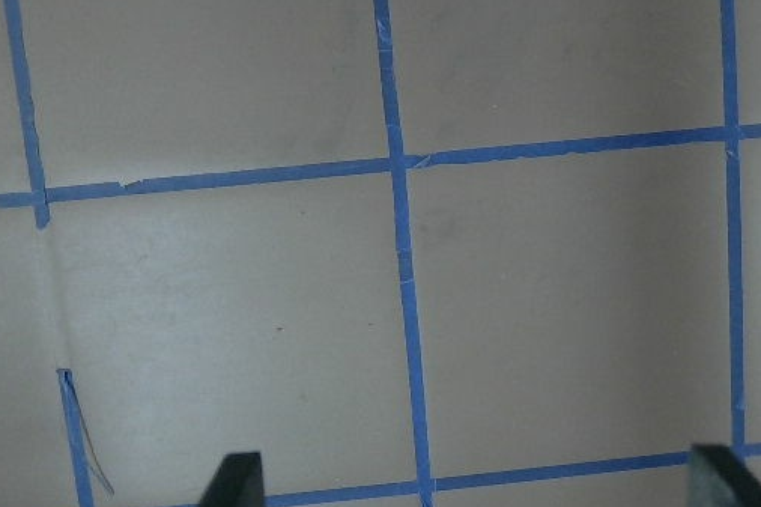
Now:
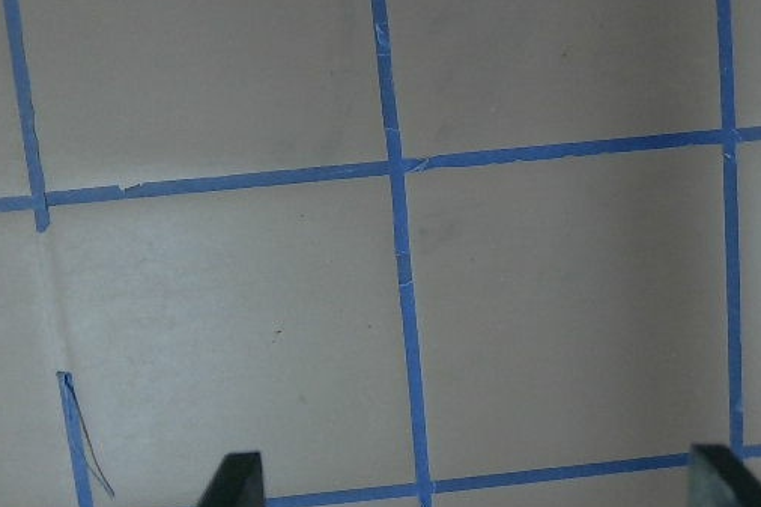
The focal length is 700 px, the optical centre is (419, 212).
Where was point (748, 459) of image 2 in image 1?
[749, 458]
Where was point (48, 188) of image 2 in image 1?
[48, 185]
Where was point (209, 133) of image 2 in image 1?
[210, 129]
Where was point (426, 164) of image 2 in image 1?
[427, 161]
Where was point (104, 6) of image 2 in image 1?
[104, 2]
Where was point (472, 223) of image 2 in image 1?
[474, 220]
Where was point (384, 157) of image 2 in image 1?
[385, 153]
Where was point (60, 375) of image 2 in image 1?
[60, 372]
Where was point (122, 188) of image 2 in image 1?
[122, 185]
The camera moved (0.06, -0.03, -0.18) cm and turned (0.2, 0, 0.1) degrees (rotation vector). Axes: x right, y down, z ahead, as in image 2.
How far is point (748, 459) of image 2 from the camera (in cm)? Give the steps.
Same point in image 1: (749, 458)
Lens distortion: small
With the camera's turn undone = (749, 458) rotated by (-0.2, 0, -0.1) degrees = (750, 460)
Shift in x = 750 − 748 = 2 px, too small to triangulate
Depth by eye ≈ 53.0 cm
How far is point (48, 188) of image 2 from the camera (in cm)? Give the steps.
Same point in image 1: (48, 185)
Lens distortion: small
With the camera's turn undone = (48, 185) rotated by (-0.2, 0, -0.1) degrees = (48, 188)
Shift in x = 48 − 48 = 0 px, too small to triangulate
Depth by eye ≈ 48.0 cm
